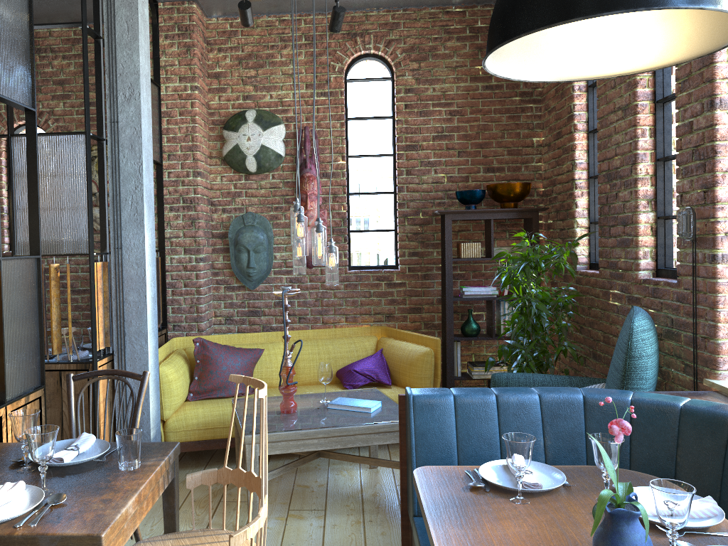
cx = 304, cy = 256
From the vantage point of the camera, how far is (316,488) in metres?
3.70

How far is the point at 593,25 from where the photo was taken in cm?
161

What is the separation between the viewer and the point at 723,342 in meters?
2.68

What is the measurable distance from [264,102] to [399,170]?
1.23 m

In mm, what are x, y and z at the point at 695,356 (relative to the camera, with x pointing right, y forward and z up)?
(1763, 2822, -449)

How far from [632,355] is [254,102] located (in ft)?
11.3

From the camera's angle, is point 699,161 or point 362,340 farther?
point 362,340

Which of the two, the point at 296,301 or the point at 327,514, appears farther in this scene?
the point at 296,301

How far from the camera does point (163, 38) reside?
4794 mm

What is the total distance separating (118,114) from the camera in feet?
12.0

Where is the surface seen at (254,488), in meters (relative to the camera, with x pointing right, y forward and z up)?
(-0.17, 2.13, -0.79)

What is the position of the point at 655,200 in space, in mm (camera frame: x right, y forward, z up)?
(1895, 3380, 306)

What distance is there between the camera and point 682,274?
9.61 ft

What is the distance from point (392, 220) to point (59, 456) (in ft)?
11.8

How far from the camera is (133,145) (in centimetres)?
366

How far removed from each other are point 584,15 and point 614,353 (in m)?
2.21

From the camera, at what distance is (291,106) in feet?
16.7

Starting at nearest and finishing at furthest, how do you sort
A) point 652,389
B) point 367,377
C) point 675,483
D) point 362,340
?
point 675,483
point 652,389
point 367,377
point 362,340

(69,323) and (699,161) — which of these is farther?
(69,323)

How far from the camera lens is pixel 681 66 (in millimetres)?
2903

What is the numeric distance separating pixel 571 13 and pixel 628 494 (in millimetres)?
1160

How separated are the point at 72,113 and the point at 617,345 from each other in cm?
440

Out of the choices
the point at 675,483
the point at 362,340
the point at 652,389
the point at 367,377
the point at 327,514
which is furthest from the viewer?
the point at 362,340
